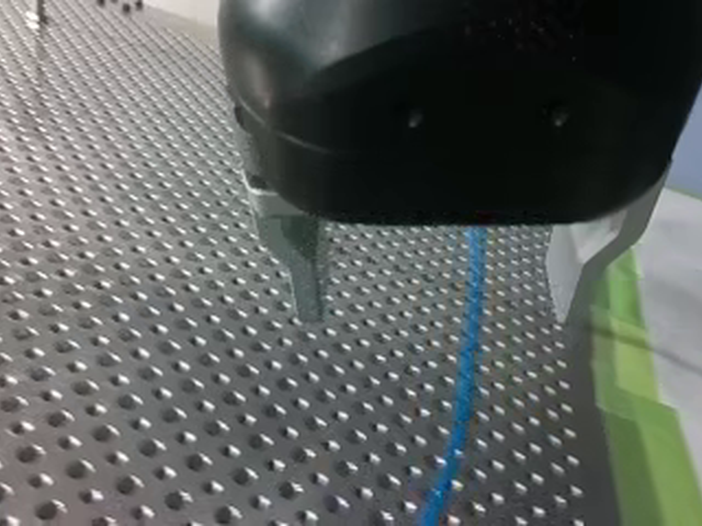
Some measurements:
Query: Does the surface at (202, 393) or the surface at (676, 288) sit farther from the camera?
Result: the surface at (676, 288)
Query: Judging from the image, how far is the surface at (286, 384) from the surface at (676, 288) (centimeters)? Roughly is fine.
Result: around 37 centimeters
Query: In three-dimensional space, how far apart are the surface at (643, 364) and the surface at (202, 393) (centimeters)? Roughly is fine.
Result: around 29 centimeters
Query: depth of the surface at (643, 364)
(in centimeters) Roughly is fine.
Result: around 43 centimeters
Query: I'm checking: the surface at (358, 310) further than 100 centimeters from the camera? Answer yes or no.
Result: no
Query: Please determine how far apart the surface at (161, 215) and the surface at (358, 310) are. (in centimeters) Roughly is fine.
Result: around 14 centimeters
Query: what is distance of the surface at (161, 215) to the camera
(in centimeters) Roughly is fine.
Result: around 43 centimeters
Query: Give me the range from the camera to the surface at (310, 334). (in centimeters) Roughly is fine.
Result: around 37 centimeters
